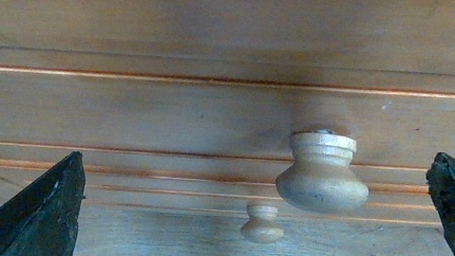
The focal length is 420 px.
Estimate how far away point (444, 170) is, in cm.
9.3
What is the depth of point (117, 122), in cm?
11.1
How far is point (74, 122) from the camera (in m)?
0.113
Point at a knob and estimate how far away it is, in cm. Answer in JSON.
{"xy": [321, 184], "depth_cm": 10.2}
